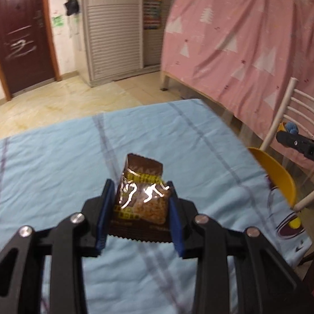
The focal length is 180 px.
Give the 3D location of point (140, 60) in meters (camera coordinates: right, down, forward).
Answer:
(-0.199, -1.316, 2.127)

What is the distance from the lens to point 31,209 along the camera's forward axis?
0.610 feet

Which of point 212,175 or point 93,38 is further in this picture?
point 93,38

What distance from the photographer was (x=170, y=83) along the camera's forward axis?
2.016 metres

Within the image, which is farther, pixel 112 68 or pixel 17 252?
pixel 112 68

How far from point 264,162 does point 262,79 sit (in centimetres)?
95.1

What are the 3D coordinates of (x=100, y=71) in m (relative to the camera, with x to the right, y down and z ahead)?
(-0.685, -1.053, 1.899)

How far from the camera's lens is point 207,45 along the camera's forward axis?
1.266 m

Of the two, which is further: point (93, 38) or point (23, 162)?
point (93, 38)

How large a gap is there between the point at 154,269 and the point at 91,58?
2.138 meters

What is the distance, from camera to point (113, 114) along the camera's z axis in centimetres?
33.7

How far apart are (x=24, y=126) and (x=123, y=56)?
57.48 inches

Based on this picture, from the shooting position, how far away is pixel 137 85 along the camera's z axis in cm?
204.6

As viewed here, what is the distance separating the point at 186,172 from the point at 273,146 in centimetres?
123.8

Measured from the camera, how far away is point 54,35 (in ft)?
5.293

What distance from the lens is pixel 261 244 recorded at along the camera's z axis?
0.062 metres

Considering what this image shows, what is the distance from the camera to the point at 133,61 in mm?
2078
